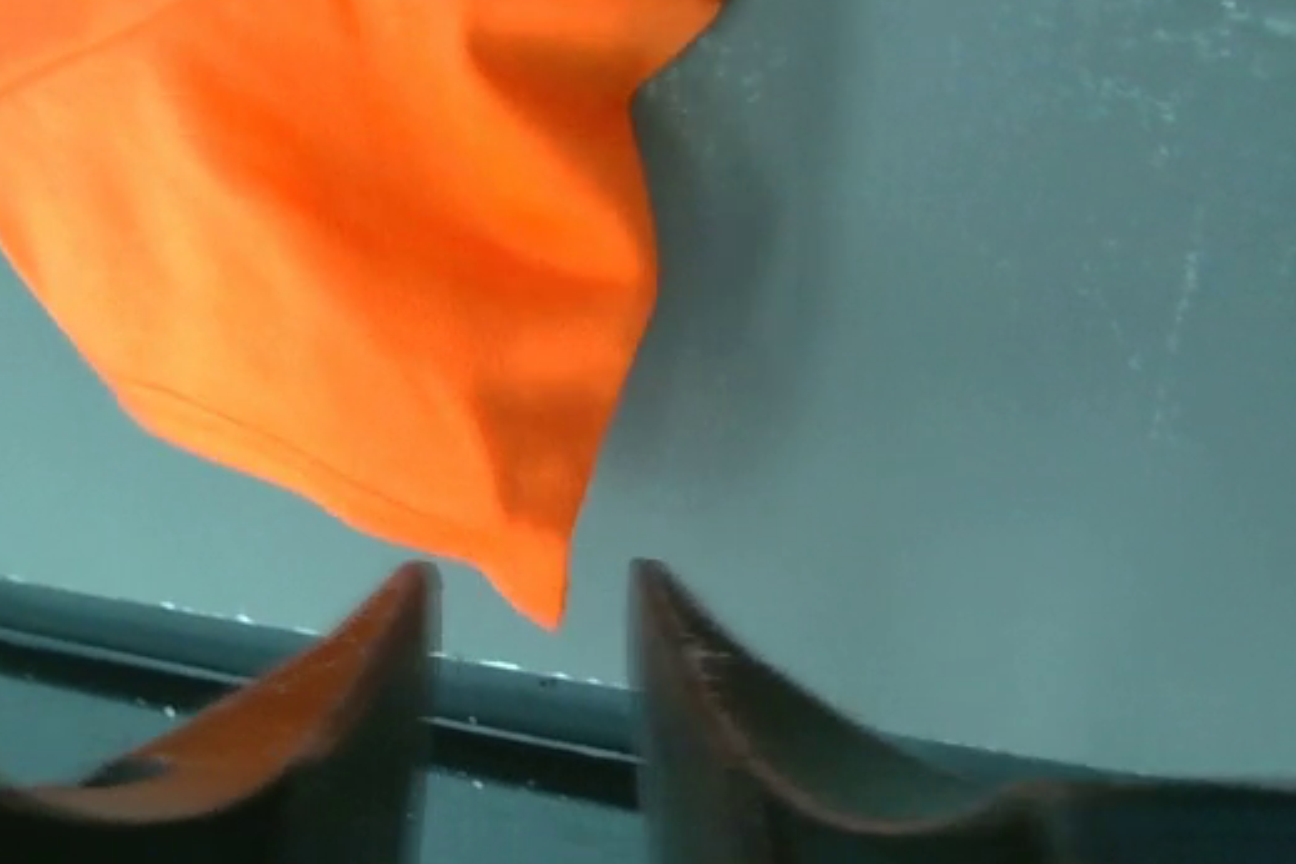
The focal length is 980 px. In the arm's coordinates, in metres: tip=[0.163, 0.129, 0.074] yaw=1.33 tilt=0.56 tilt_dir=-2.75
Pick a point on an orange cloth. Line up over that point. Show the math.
Orange cloth: at (283, 98)
Going straight down, the gripper lands at: (644, 418)
Offset right in the picture ~ -0.069 m
Offset up in the picture ~ 0.062 m
Picture right, in the arm's axes = (cos(yaw), sin(yaw)) = (cos(1.33), sin(1.33)) = (0.238, 0.971)
Picture up, in the arm's axes = (-sin(yaw), cos(yaw)) = (-0.971, 0.238)
Move = offset right * picture right + offset up * picture up = -0.069 * (0.238, 0.971) + 0.062 * (-0.971, 0.238) = (-0.077, -0.052) m
Target = tip + move = (0.163, 0.129) + (-0.077, -0.052) = (0.086, 0.077) m
Distance to move = sqrt((-0.077)**2 + (-0.052)**2) = 0.093 m
Lined up to begin with (within 0.02 m)? 0.093 >= 0.02, so no
